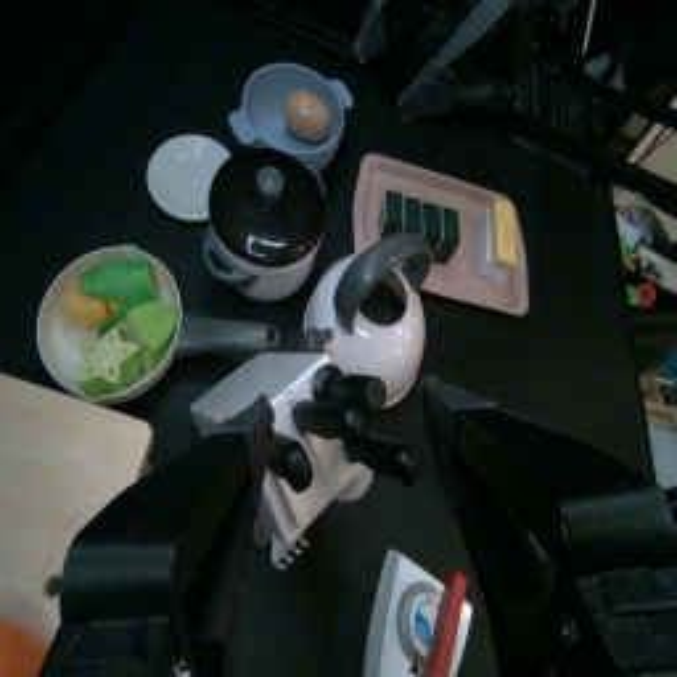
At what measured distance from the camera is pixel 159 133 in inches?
17.55

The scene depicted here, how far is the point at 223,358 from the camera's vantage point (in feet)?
1.204

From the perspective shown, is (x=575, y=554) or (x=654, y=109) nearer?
(x=575, y=554)

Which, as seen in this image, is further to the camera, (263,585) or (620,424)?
(620,424)

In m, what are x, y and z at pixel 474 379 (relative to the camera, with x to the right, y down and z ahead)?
(0.134, 0.028, 0.413)

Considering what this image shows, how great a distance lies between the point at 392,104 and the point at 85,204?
0.371 meters

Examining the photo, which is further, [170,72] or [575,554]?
[170,72]

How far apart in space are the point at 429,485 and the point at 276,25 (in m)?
0.481

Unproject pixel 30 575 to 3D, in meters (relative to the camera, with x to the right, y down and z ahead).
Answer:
(-0.152, 0.086, 0.202)

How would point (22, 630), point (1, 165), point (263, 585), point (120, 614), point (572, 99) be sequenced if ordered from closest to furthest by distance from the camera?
1. point (120, 614)
2. point (22, 630)
3. point (263, 585)
4. point (1, 165)
5. point (572, 99)

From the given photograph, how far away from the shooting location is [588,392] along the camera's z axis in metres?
0.435

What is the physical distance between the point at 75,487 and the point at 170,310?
14.5 centimetres

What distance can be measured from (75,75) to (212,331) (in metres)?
0.297

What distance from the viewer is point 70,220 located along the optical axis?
0.386m

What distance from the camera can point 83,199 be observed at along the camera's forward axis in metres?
0.397

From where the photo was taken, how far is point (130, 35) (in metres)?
0.493

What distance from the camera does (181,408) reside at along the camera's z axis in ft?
1.132

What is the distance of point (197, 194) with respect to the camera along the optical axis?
0.422 metres

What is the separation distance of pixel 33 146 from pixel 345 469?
0.401 m

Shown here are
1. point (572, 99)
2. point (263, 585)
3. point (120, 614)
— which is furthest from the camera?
point (572, 99)

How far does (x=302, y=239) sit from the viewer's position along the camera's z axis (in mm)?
359

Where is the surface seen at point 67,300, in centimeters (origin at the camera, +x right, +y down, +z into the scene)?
(-21.8, -2.5, 32.9)

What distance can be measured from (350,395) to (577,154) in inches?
21.25
